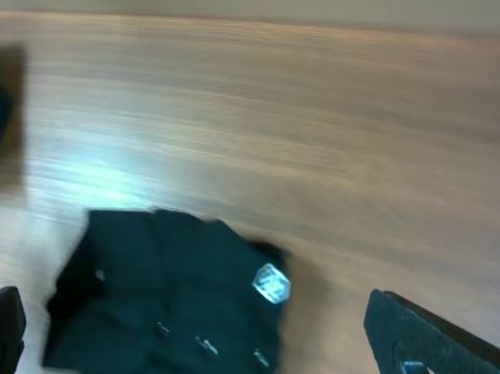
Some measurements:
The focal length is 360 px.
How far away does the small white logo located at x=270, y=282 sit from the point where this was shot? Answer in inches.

10.7

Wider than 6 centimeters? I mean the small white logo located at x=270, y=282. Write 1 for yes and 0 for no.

0

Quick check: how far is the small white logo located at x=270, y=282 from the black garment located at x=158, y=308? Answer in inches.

3.6

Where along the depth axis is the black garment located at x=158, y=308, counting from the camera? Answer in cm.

28.6

